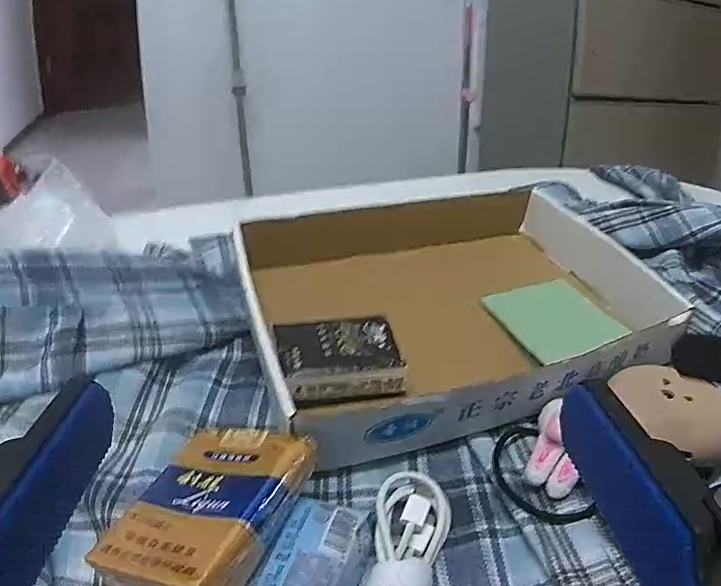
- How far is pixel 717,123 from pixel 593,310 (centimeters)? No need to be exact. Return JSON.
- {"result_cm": 123}
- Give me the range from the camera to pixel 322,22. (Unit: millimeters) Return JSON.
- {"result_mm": 1292}
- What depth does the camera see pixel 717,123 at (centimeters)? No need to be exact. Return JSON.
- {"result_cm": 117}
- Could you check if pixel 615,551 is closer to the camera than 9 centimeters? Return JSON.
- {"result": false}
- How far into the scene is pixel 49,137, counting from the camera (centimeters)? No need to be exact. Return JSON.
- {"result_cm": 313}
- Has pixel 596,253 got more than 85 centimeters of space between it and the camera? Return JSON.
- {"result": false}
